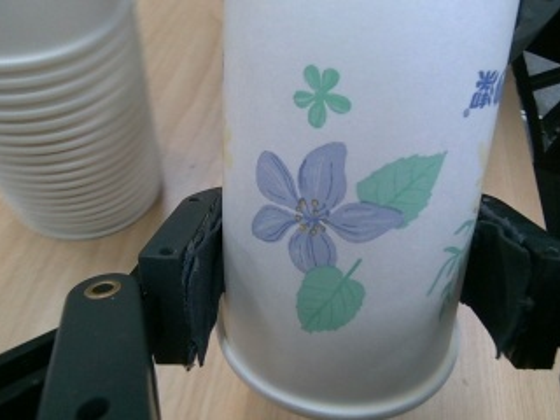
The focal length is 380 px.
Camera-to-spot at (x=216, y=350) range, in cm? Depth: 16.7 centimetres.
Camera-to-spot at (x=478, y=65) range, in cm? Depth: 6.0 centimetres.
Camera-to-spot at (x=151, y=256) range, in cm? Depth: 7.0 centimetres.
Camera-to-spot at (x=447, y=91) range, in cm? Depth: 5.9 centimetres.
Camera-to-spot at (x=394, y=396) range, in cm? Depth: 8.2 centimetres.
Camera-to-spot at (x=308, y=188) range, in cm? Depth: 6.6 centimetres.
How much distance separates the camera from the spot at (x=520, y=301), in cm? Close to 6.9 centimetres.
